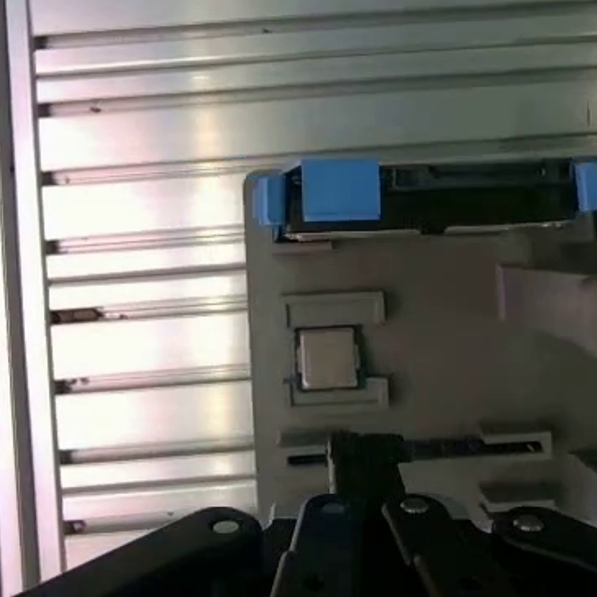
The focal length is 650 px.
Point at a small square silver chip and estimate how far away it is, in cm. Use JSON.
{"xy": [325, 358], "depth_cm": 35.5}
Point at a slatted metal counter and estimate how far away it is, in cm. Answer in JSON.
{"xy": [374, 9], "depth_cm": 38.1}
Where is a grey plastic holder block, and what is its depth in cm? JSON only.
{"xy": [594, 310], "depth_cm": 23.3}
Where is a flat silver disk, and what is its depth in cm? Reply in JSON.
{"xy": [456, 186], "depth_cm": 22.3}
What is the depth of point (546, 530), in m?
0.112
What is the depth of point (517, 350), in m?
0.367
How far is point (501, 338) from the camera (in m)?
0.367
